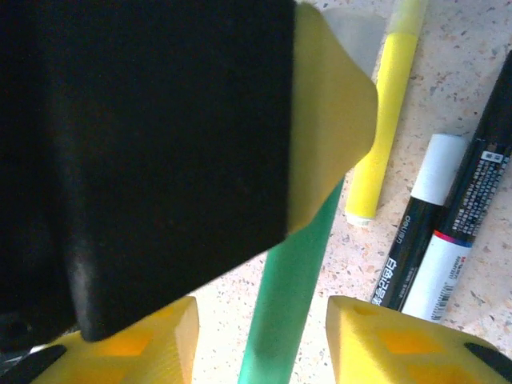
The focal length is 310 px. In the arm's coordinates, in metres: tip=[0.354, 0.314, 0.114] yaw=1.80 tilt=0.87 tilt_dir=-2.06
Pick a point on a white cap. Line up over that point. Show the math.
White cap: pixel (446, 148)
Going straight down, the gripper lands at: (261, 311)
Gap right in the picture ≈ 0.035 m
Gap up in the picture ≈ 0.058 m
Picture right, in the arm's axes = (cos(yaw), sin(yaw)) = (cos(1.80), sin(1.80)) = (-0.227, 0.974)
Picture up, in the arm's axes = (-sin(yaw), cos(yaw)) = (-0.974, -0.227)
Move = gap right × picture right + gap up × picture up = 0.035 × (-0.227, 0.974) + 0.058 × (-0.974, -0.227) = (-0.064, 0.021) m
Target = tip + move = (0.354, 0.314) + (-0.064, 0.021) = (0.290, 0.335) m
Distance to move = √((-0.064)² + 0.021²) = 0.067 m
Lined up to begin with (within 0.02 m)? 0.067 ≥ 0.02, so no
